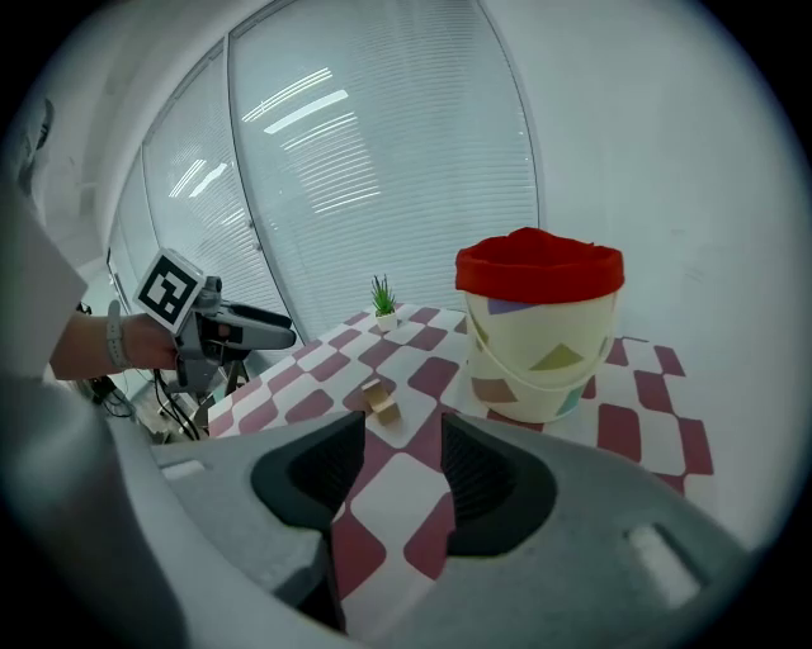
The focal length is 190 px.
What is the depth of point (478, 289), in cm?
17.5
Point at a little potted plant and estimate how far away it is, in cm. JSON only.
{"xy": [382, 294], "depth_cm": 45.9}
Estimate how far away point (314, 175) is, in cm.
56.0
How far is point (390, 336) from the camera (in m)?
0.456
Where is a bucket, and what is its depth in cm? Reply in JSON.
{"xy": [539, 292], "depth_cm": 13.0}
